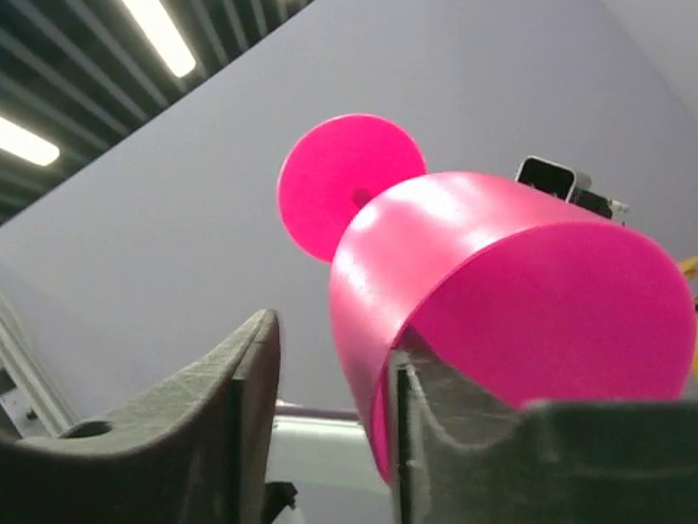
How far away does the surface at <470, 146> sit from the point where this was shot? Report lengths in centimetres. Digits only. 85.2
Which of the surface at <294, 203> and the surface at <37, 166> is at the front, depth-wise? surface at <294, 203>
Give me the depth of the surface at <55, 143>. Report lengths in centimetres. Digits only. 345.2
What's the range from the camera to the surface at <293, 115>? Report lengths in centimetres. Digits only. 86.8
